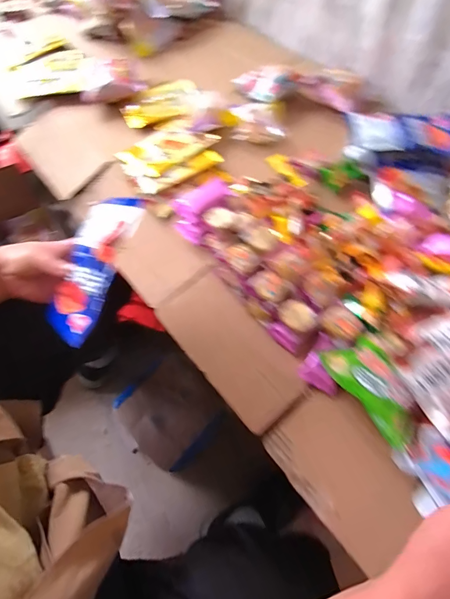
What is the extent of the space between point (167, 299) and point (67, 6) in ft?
2.863

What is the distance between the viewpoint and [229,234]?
535 mm

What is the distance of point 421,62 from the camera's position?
66.3 centimetres

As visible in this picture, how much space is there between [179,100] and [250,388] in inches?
22.38

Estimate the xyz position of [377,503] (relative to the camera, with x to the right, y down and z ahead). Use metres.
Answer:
(0.165, 0.227, 0.448)

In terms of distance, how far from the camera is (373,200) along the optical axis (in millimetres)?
635

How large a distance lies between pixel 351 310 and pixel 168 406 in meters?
0.435

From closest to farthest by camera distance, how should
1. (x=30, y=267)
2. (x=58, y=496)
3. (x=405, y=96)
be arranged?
(x=58, y=496) → (x=30, y=267) → (x=405, y=96)

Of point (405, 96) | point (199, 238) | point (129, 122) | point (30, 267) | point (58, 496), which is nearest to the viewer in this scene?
point (58, 496)

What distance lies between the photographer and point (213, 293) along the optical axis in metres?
0.536

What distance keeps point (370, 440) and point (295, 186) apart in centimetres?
38.5

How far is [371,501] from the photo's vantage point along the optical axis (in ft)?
1.477

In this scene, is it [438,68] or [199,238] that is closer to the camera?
[199,238]

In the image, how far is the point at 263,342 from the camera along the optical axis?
20.36 inches

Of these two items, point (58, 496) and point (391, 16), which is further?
point (391, 16)

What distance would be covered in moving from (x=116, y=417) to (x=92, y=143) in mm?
582

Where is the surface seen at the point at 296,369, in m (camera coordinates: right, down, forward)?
(0.089, 0.091, 0.502)

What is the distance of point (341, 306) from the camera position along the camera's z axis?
20.34 inches

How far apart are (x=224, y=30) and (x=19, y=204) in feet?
2.702

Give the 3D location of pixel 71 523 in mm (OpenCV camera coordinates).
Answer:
(-156, 221, 339)

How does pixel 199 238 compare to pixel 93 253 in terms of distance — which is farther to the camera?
pixel 199 238

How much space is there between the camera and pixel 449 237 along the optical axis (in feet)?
1.908

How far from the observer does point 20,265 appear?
15.65 inches
